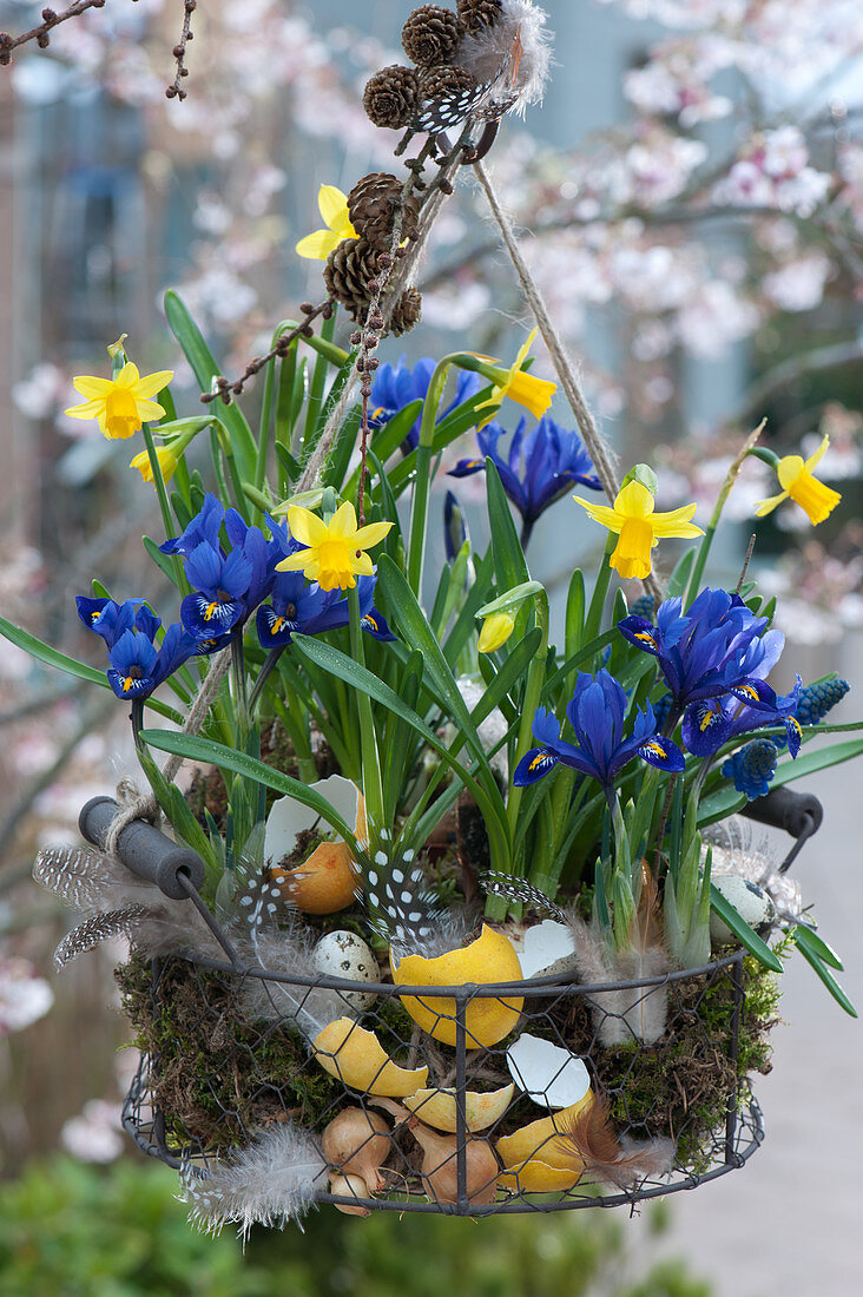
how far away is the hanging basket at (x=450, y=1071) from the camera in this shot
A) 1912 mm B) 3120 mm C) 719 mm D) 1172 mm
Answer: C)
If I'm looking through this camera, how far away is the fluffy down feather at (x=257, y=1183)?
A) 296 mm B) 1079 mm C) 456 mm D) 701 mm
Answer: D)
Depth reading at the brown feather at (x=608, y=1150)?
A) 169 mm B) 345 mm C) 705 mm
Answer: C)
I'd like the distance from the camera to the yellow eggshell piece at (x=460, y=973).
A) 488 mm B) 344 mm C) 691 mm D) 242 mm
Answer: C)
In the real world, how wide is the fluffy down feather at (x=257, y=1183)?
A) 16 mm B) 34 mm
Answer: B)
